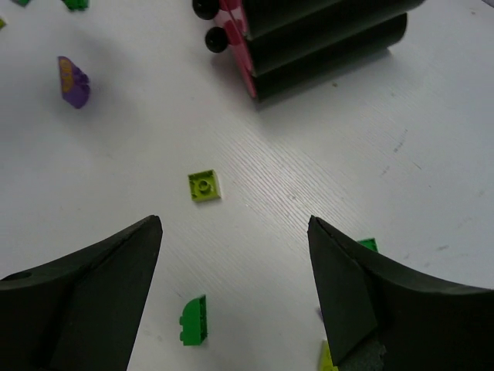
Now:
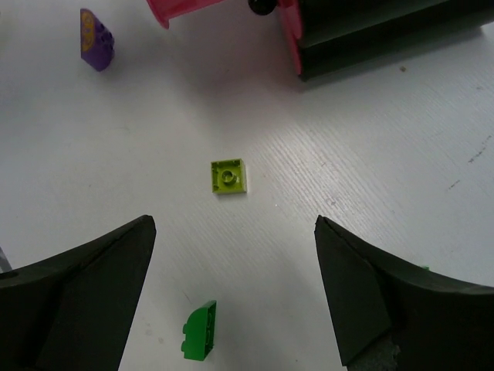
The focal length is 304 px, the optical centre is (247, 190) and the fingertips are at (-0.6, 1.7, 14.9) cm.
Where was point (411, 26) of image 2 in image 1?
[334, 52]
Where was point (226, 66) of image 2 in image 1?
[191, 95]
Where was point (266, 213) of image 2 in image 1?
[240, 213]
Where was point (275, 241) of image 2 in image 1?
[250, 236]
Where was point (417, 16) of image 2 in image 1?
[337, 45]
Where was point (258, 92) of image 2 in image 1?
[220, 114]
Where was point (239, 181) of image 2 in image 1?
[213, 189]
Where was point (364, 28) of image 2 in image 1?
[299, 57]
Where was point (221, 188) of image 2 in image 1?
[199, 196]
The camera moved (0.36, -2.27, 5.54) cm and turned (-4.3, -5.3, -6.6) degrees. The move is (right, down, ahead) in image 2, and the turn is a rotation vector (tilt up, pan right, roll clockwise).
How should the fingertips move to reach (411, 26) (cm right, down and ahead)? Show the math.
Same point in image 1: (334, 52)
Lens distortion: small
Corrected for the turn = (334, 52) rotated by (4.3, 5.3, 6.6) degrees = (387, 32)
Shift in x = 387 - 411 = -24 px
Pixels from centre = 387 - 247 = 140 px
Depth = (focal length * move right - pixels from centre * move ahead) / shift = (304 * 0.36 - 140 * 5.54) / (-24) = (109.44 - 775.6) / (-24) = -666.16 / (-24) = 27.8 cm
Right of the camera: about 15.2 cm
Down from the camera: about -15.2 cm
From the fingertips = (right, down, depth) - fingertips = (15.2, -15.2, 27.8) - (-0.6, 1.7, 14.9) = (15.8, -16.9, 12.9) cm
Between the fingers? no
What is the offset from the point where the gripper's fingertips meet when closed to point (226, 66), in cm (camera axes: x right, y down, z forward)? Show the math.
Same point in image 1: (191, 95)
Lens distortion: small
Corrected for the turn = (191, 95) rotated by (4.3, 5.3, 6.6) degrees = (231, 66)
Shift in x = 231 - 226 = 5 px, too small to triangulate
Estimated depth: about 34.4 cm
Right of the camera = (x - centre x) * depth / focal length = (226 - 247) * 34.4 / 304 = -2.4 cm
Down from the camera = (y - centre y) * depth / focal length = (66 - 190) * 34.4 / 304 = -14.0 cm
From the fingertips = (right, down, depth) - fingertips = (-2.4, -14.0, 34.4) - (-0.6, 1.7, 14.9) = (-1.8, -15.7, 19.5) cm
Between the fingers? no
